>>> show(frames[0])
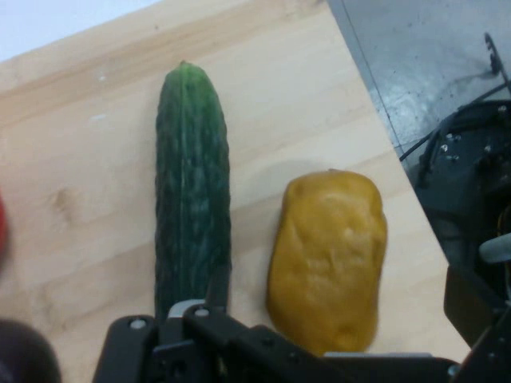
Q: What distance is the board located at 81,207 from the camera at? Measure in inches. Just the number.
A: 11.0
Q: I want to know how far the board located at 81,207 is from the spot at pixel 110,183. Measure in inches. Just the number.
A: 0.9
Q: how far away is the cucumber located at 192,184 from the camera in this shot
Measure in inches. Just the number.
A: 8.9
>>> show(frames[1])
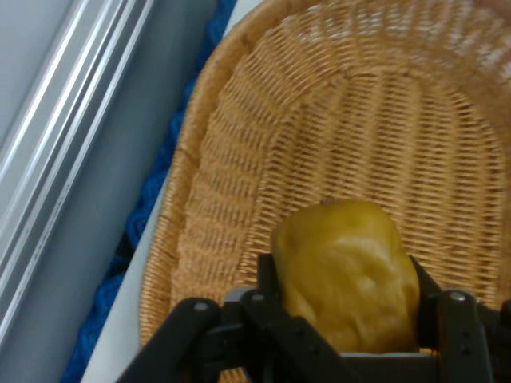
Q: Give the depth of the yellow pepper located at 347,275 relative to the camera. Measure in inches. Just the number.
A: 5.9
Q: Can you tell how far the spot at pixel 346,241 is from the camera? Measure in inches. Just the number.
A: 6.0
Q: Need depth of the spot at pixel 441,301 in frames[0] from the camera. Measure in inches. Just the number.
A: 10.3
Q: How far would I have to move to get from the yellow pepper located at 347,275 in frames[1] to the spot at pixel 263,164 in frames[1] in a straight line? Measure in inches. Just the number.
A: 8.9
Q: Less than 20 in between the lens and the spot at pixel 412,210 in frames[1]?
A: yes
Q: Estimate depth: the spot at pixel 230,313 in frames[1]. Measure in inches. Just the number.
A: 5.3
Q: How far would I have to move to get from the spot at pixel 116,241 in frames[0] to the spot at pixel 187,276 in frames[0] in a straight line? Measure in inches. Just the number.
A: 3.0
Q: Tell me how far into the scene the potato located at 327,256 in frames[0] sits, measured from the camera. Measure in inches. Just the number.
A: 8.6
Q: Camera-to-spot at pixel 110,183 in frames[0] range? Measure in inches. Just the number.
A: 11.1
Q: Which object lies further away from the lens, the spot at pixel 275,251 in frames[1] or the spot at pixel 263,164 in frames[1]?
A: spot at pixel 263,164 in frames[1]
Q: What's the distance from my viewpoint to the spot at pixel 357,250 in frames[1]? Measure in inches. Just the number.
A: 6.0
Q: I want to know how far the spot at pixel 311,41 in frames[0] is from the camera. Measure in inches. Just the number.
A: 11.6
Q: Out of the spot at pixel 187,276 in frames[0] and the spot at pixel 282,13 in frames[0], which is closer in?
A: spot at pixel 187,276 in frames[0]
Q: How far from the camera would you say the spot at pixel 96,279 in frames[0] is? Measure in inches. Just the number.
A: 10.7
